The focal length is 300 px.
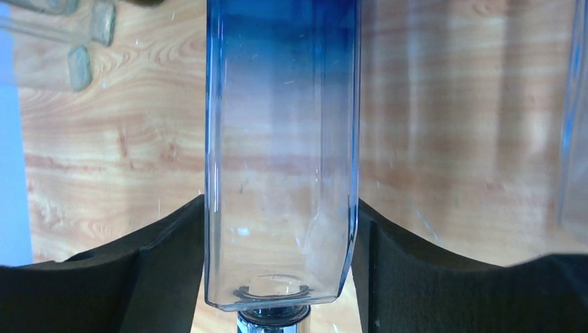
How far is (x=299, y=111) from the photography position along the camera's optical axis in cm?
10.1

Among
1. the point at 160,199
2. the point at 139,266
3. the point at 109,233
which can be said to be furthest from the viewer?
the point at 109,233

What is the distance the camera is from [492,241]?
0.543 feet

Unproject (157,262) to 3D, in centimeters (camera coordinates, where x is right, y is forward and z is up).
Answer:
(-3.8, 8.4, -2.8)

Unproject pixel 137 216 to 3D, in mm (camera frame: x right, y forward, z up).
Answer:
(-181, 349, -60)

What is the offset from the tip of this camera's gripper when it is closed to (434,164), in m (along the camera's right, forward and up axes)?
(0.092, 0.029, 0.020)

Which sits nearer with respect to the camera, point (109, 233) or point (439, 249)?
point (439, 249)

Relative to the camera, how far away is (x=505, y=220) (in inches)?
6.35

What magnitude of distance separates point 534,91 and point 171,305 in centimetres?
19.1

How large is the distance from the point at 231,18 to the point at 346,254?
9.0cm

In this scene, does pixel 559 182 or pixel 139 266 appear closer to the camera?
pixel 139 266

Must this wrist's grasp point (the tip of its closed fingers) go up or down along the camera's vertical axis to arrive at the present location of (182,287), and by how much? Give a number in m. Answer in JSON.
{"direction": "down", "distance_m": 0.023}

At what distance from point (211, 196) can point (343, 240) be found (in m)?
0.049

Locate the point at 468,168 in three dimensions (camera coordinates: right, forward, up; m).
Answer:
(0.101, 0.169, -0.002)

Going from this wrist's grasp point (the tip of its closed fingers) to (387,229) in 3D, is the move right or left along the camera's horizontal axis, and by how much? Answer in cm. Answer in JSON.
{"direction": "right", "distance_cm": 3.8}

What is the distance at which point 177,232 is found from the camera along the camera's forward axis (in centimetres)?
9.9

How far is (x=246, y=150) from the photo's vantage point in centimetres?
10.1

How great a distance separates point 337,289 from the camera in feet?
0.350

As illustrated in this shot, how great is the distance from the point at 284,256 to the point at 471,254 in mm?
128

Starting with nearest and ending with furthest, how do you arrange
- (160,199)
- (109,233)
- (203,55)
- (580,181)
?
(580,181)
(203,55)
(160,199)
(109,233)

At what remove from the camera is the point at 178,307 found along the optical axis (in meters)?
0.099

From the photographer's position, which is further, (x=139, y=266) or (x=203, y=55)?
(x=203, y=55)

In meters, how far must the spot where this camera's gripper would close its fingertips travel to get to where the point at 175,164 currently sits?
0.194

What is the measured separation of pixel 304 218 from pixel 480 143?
0.400 feet

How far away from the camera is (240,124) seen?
0.328 feet

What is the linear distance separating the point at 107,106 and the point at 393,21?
1.131ft

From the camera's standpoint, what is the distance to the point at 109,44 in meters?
0.353
